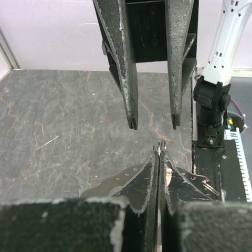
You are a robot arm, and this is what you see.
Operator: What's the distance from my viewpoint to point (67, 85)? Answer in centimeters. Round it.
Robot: Around 85 centimeters.
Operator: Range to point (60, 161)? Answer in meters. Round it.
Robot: The camera is 0.60 meters from point (60, 161).
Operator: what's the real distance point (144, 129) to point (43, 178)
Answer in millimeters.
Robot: That's roughly 281 millimeters.
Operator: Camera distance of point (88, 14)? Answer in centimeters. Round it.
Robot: Looks like 80 centimeters.
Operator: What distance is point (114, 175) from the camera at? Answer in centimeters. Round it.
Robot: Maybe 55 centimeters.
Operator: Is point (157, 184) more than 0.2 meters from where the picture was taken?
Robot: no
